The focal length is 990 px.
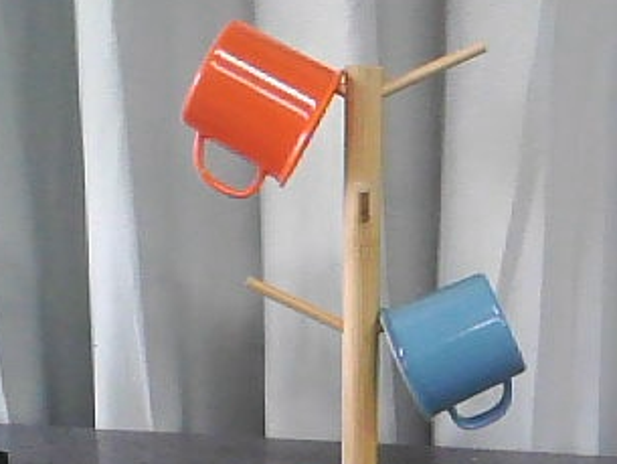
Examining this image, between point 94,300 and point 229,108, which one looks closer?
point 229,108

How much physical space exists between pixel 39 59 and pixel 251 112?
0.307m

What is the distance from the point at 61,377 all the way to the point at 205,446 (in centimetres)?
14.8

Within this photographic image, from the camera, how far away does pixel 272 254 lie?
75.8 centimetres

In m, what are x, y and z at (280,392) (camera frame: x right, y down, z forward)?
(-0.022, 0.125, 0.773)

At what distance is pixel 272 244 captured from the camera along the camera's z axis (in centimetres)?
75.6

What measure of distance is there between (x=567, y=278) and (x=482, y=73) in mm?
158

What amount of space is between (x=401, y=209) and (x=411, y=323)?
7.52 inches

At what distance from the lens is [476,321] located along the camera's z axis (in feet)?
1.826

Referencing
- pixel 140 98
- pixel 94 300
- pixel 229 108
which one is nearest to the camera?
pixel 229 108

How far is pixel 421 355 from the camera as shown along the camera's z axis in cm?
55.3

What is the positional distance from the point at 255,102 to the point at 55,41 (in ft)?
0.977

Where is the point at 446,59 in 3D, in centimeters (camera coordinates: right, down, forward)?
(7.6, -9.5, 55.2)

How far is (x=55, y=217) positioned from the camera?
80.8cm

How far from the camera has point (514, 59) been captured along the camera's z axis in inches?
26.24

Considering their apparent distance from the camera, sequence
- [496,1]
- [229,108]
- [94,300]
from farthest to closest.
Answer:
[94,300], [496,1], [229,108]

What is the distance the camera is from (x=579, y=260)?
69.7 centimetres

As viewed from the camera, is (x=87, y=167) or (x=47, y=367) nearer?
(x=87, y=167)

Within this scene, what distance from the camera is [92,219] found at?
2.496 ft

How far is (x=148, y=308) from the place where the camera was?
0.764 m

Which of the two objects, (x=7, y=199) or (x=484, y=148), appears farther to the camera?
(x=7, y=199)

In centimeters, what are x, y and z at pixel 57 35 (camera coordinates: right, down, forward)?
(-18.2, -14.3, 77.6)

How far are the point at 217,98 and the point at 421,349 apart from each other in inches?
6.92
